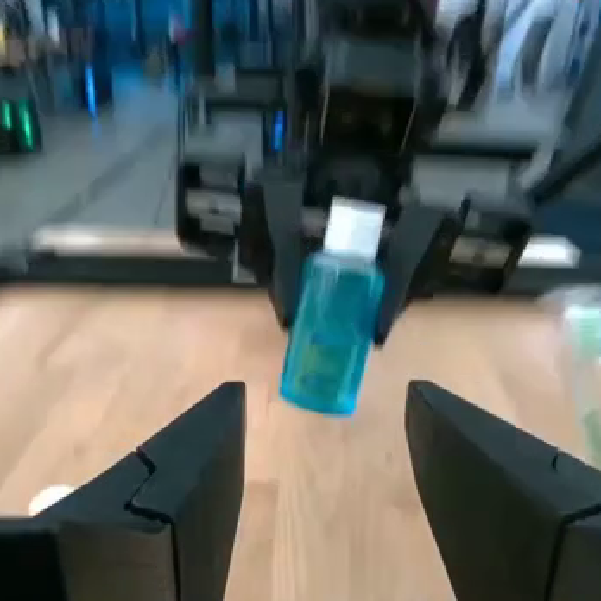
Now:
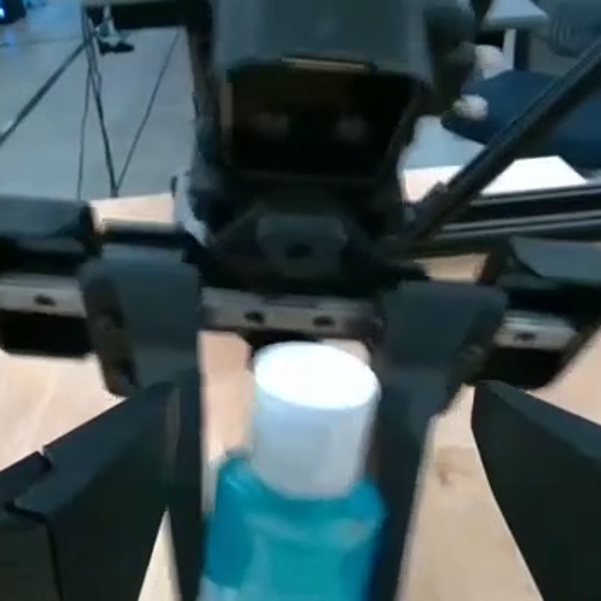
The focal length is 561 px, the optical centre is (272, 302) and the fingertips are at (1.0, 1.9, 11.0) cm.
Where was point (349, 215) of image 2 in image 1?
[383, 171]
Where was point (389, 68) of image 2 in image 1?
[405, 93]
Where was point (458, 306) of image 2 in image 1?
[431, 214]
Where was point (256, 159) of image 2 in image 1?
[336, 138]
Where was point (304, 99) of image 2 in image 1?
[366, 114]
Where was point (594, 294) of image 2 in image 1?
[517, 225]
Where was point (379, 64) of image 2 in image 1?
[401, 90]
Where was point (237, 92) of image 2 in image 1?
[331, 104]
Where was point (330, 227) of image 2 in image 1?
[373, 171]
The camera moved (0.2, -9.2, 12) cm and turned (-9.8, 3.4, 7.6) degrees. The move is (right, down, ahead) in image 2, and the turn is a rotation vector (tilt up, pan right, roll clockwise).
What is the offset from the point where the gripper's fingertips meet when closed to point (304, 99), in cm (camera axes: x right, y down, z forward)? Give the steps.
Same point in image 1: (366, 114)
Lens distortion: small
Without the rotation = (366, 114) rotated by (9.8, -3.4, -7.6) degrees = (304, -8)
Parallax in y = -8 - 99 = -107 px
Pixels from centre = -8 - 302 = -310 px
Depth = (focal length * move down - pixels from centre * move ahead) / parallax = (561 * (-9.2) - (-310) * 12) / (-107) = (-5161.2 - (-3720)) / (-107) = -1441.2 / (-107) = 13.5 cm
Right of the camera = (x - centre x) * depth / focal length = (304 - 272) * 13.5 / 561 = 0.8 cm
Down from the camera = (y - centre y) * depth / focal length = (99 - 302) * 13.5 / 561 = -4.9 cm
From the fingertips = (right, down, depth) - fingertips = (0.8, -4.9, 13.5) - (1.0, 1.9, 11.0) = (-0.2, -6.8, 2.5) cm
Between the fingers? no
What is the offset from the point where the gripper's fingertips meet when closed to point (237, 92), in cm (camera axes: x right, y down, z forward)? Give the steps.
Same point in image 1: (331, 104)
Lens distortion: small
Without the rotation = (331, 104) rotated by (9.8, -3.4, -7.6) degrees = (266, -15)
Parallax in y = -15 - 92 = -107 px
Pixels from centre = -15 - 302 = -317 px
Depth = (focal length * move down - pixels from centre * move ahead) / parallax = (561 * (-9.2) - (-317) * 12) / (-107) = (-5161.2 - (-3804)) / (-107) = -1357.2 / (-107) = 12.7 cm
Right of the camera = (x - centre x) * depth / focal length = (237 - 272) * 12.7 / 561 = -0.8 cm
Down from the camera = (y - centre y) * depth / focal length = (92 - 302) * 12.7 / 561 = -4.8 cm
From the fingertips = (right, down, depth) - fingertips = (-0.8, -4.8, 12.7) - (1.0, 1.9, 11.0) = (-1.8, -6.7, 1.7) cm
Between the fingers? no
